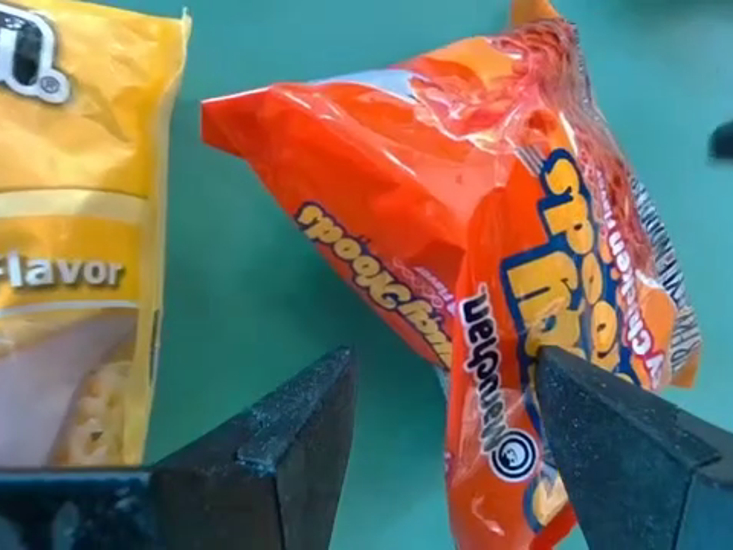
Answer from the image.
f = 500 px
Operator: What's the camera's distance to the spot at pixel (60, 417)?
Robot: The camera is 9.2 cm from the spot at pixel (60, 417).
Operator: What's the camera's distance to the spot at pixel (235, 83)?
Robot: The camera is 13.3 cm from the spot at pixel (235, 83).
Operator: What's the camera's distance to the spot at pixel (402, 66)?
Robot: The camera is 10.8 cm from the spot at pixel (402, 66).
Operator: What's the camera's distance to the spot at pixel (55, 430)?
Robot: The camera is 9.1 cm from the spot at pixel (55, 430).
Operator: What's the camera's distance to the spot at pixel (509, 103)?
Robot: The camera is 11.0 cm from the spot at pixel (509, 103).
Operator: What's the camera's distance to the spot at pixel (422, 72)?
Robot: The camera is 10.7 cm from the spot at pixel (422, 72).
